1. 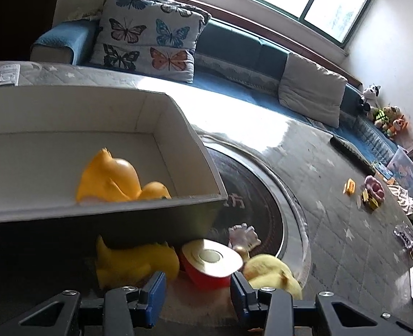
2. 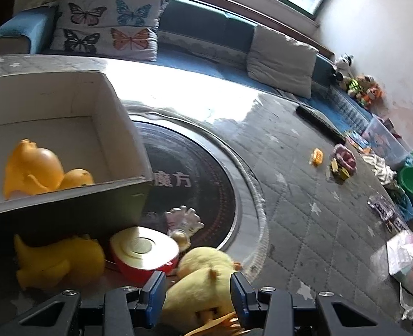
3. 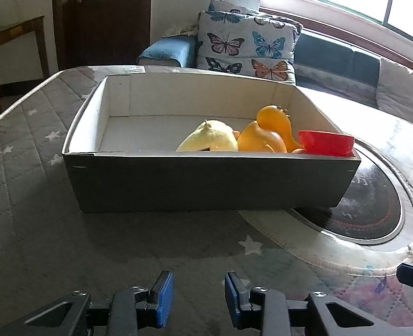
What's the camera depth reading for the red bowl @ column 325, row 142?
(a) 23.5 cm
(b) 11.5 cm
(a) 23.5 cm
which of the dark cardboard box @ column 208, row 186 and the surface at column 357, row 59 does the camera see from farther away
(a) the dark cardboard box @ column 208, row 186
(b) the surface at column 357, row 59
(b) the surface at column 357, row 59
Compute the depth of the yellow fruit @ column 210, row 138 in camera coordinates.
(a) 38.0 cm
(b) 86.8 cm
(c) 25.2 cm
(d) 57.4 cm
(c) 25.2 cm
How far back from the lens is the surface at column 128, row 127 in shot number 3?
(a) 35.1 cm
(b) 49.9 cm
(a) 35.1 cm
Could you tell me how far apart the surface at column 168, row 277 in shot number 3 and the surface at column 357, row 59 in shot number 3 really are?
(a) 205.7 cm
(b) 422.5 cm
(a) 205.7 cm
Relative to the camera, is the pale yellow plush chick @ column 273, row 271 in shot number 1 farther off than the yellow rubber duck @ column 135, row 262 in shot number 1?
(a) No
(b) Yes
(b) Yes
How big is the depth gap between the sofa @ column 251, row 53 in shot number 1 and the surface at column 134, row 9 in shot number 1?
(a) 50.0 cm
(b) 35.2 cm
(a) 50.0 cm
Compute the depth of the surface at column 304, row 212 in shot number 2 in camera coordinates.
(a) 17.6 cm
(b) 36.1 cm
(b) 36.1 cm
